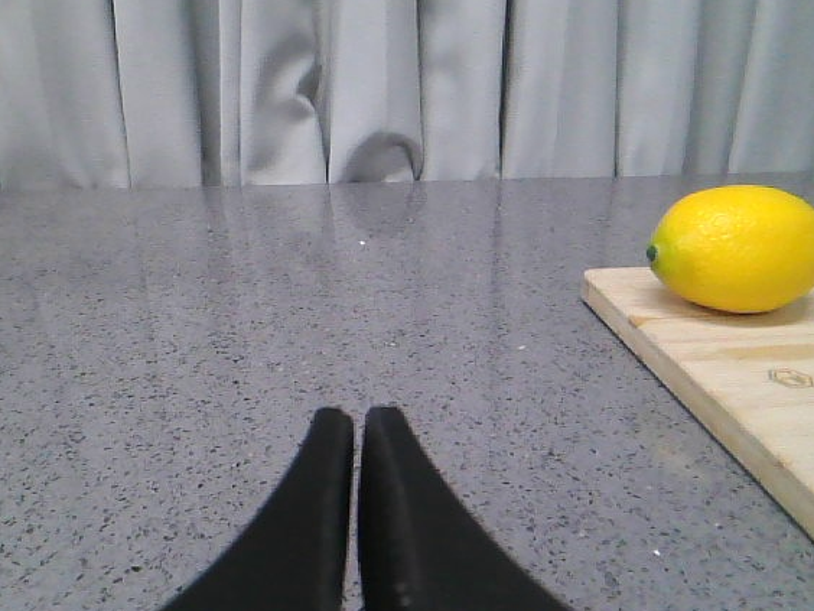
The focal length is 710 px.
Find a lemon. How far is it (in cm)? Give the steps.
Position in the image: (735, 249)
Opposite edges: (733, 185), (733, 311)
Apparent size = 311 - 185 = 126 px
Actual size: about 6.3 cm
Distance = focal length * actual size / apparent size = 710 * 6.3 / 126 = 35.5 cm
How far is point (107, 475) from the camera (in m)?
0.28
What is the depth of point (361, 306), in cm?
42.9
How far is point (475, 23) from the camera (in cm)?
69.1
